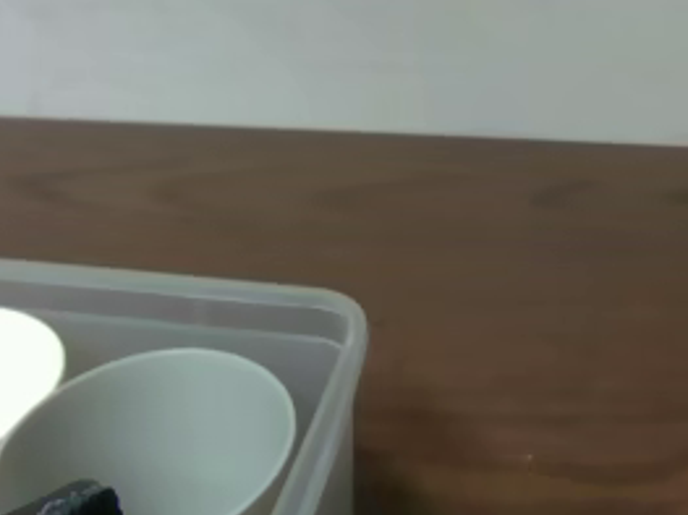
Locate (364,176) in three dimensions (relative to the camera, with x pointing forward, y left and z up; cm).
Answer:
(56.4, -1.6, 5.3)

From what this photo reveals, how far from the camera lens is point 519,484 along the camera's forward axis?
0.323 meters

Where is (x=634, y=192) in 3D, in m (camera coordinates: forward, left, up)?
(0.518, -0.185, 0.042)

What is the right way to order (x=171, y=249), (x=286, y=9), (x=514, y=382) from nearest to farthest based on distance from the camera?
1. (x=514, y=382)
2. (x=171, y=249)
3. (x=286, y=9)

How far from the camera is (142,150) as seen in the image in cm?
61.9

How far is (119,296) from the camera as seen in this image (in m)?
0.285

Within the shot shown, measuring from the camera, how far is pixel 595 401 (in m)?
0.359

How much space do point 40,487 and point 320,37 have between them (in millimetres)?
411

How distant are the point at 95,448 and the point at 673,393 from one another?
0.234m

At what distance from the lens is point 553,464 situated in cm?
33.0

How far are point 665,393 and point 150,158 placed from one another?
1.275 ft

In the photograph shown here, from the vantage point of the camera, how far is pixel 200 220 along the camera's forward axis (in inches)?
20.71

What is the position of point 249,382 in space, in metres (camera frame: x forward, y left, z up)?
(0.255, 0.025, -0.036)

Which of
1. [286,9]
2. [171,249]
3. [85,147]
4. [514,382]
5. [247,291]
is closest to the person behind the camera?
[247,291]

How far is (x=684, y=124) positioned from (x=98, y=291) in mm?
428

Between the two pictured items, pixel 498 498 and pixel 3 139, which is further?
pixel 3 139

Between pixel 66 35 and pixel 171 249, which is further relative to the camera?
pixel 66 35

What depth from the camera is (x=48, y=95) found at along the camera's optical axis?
26.28 inches

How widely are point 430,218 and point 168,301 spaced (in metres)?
0.255

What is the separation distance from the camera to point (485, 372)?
38.3 cm

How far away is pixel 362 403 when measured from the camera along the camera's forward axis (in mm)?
374

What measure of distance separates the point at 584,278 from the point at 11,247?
1.038 ft
